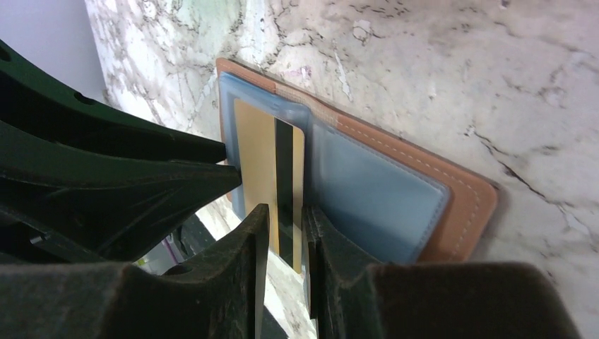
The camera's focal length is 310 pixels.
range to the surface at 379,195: 4.5 inches
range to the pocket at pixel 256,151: 6.3 inches
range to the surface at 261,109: 5.8 inches
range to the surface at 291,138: 5.4 inches
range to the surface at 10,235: 4.9 inches
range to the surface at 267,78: 6.0 inches
